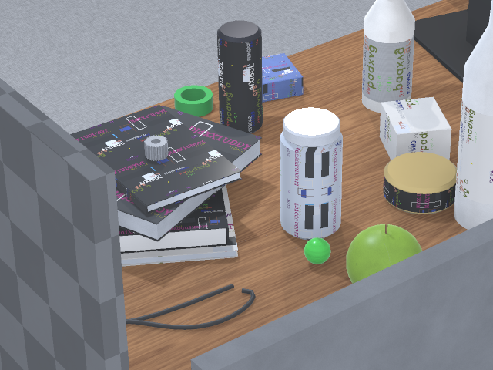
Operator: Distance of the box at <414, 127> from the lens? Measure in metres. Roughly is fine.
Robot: 1.8
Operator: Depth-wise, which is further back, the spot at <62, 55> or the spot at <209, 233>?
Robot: spot at <62, 55>
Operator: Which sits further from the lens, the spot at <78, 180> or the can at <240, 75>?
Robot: can at <240, 75>
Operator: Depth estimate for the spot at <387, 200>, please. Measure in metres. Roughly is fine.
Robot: 1.7
